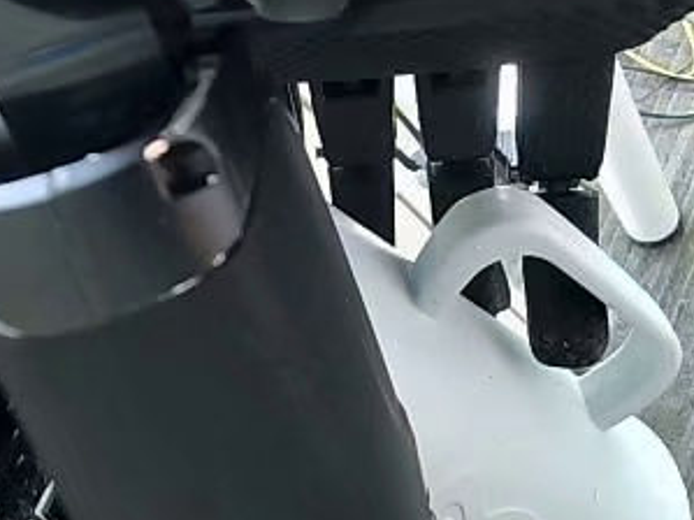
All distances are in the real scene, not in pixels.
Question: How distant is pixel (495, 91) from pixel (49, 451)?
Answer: Close to 4 inches.

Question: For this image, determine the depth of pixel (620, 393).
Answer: The depth is 5 inches.

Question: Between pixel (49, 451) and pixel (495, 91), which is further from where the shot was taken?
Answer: That's pixel (495, 91).

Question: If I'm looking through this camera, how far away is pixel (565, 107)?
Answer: Approximately 5 inches.

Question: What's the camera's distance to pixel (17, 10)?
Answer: I'd estimate 2 inches.

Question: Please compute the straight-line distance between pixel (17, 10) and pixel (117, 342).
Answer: ~1 inch

